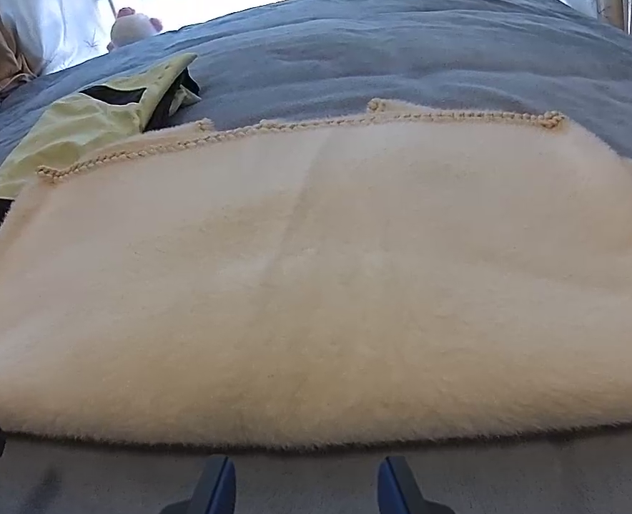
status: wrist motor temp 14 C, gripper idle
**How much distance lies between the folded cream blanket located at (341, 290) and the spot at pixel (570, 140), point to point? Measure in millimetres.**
258mm

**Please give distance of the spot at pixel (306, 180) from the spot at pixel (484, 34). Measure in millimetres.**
519mm

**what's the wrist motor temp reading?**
The wrist motor temp is 14 C.

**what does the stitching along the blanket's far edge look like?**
It's a raised, braided-looking trim that runs along the edge.

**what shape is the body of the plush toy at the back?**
Roundish

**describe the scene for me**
A fuzzy cream blanket lies folded on a bed with grey-blue bedding, with two dark gripper fingers at the bottom of the view. A yellow and black cloth is off to the left, and a pale plush toy sits near the bright window at the back.

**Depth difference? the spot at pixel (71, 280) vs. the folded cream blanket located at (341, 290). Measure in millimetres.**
60mm

